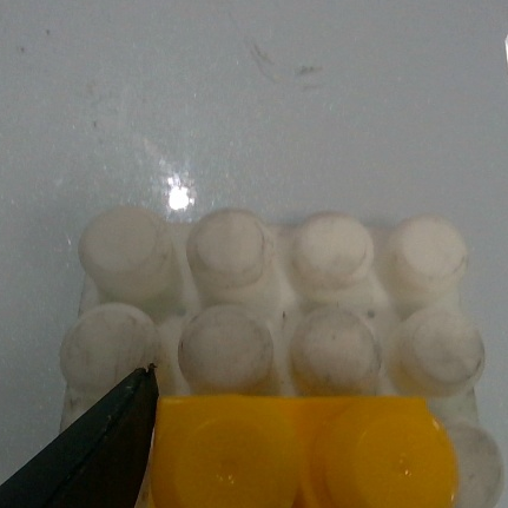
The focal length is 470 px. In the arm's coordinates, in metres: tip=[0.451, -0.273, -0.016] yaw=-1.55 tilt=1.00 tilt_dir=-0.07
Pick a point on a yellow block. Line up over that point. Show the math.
Yellow block: pixel (305, 467)
Going straight down, the gripper lands at: (318, 378)
Gap right in the picture ≈ -0.006 m
Gap up in the picture ≈ -0.022 m
Picture right, in the arm's axes = (cos(yaw), sin(yaw)) = (cos(-1.55), sin(-1.55)) = (0.021, -1.000)
Picture up, in the arm's axes = (-sin(yaw), cos(yaw)) = (1.000, 0.021)
Move = gap right × picture right + gap up × picture up = -0.006 × (0.021, -1.000) + (-0.022) × (1.000, 0.021) = (-0.022, 0.006) m
Goal = tip + move = (0.451, -0.273) + (-0.022, 0.006) = (0.429, -0.267) m
Distance to move = √((-0.022)² + 0.006²) = 0.023 m
Lined up already (within 0.02 m)? 0.023 ≥ 0.02, so no
